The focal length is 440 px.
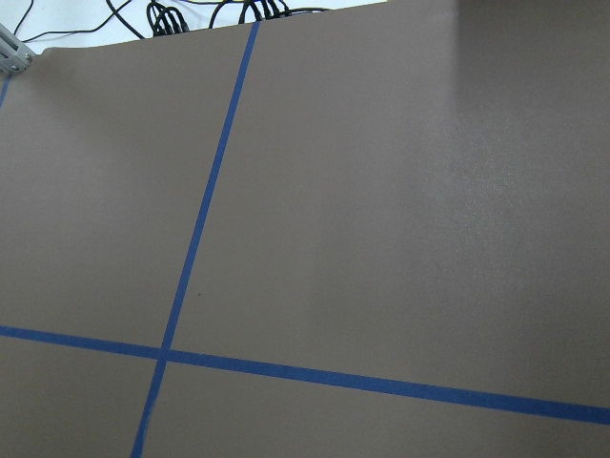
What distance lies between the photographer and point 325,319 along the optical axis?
362mm

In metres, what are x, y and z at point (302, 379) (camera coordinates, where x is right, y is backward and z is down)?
(-0.002, -0.348, 0.120)

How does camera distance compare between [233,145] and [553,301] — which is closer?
[553,301]

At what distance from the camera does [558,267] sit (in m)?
0.323

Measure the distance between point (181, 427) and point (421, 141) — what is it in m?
0.322

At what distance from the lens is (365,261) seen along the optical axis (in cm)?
37.1

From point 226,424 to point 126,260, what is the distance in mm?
198

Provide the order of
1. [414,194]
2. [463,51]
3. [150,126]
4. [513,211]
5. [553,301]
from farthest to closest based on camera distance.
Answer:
1. [150,126]
2. [463,51]
3. [414,194]
4. [513,211]
5. [553,301]

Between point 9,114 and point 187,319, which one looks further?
point 9,114

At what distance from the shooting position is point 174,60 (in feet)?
1.827

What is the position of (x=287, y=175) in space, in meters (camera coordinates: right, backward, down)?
(-0.018, -0.432, -0.051)

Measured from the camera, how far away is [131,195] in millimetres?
486

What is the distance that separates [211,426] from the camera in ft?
1.163

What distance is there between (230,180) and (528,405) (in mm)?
323

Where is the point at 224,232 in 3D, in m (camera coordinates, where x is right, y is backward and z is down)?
(-0.079, -0.427, 0.005)

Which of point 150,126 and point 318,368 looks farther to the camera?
point 150,126

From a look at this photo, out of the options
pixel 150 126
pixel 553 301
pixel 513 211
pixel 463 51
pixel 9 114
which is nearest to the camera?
pixel 553 301

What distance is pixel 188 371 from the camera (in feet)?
1.248

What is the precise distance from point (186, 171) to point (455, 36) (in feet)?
1.011

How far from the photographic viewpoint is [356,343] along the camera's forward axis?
1.133 ft

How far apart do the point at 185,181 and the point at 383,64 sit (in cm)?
24.0

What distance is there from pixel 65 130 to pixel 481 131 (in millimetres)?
503

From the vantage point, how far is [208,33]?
55.8 cm
